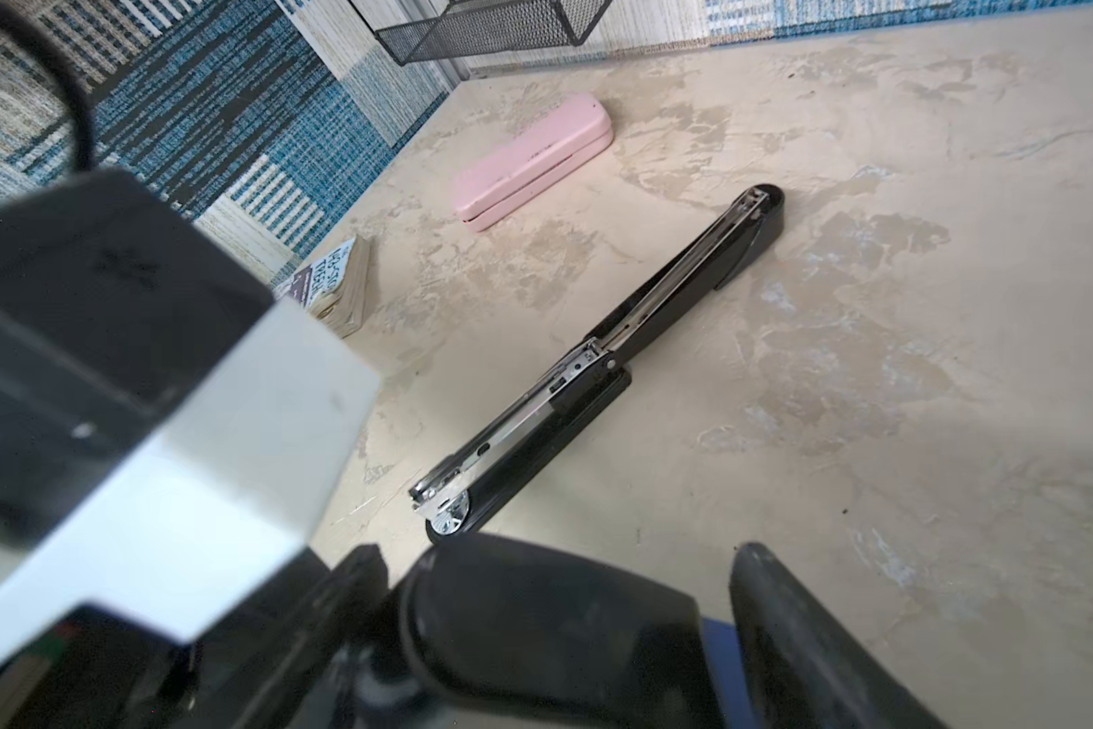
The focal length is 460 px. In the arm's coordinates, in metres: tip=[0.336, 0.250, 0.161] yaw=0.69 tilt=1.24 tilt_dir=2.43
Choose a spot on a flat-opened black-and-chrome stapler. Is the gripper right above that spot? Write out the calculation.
Flat-opened black-and-chrome stapler: at (603, 363)
Going straight down, the gripper lands at: (554, 576)
Offset right in the image: about -0.023 m (measured parallel to the ground, though from here the point appears right of the landing spot)
Offset up in the image: about 0.133 m
Image right, in the arm's axes = (cos(yaw), sin(yaw)) = (cos(0.69), sin(0.69)) = (0.771, 0.637)
Image up, in the arm's axes = (-sin(yaw), cos(yaw)) = (-0.637, 0.771)
Move = offset right * image right + offset up * image up = -0.023 * (0.771, 0.637) + 0.133 * (-0.637, 0.771) = (-0.102, 0.088) m
Goal = tip + move = (0.336, 0.250) + (-0.102, 0.088) = (0.234, 0.338) m
Length of the move = sqrt((-0.102)^2 + 0.088^2) = 0.135 m
Lined up (within 0.02 m)? 0.135 >= 0.02, so no
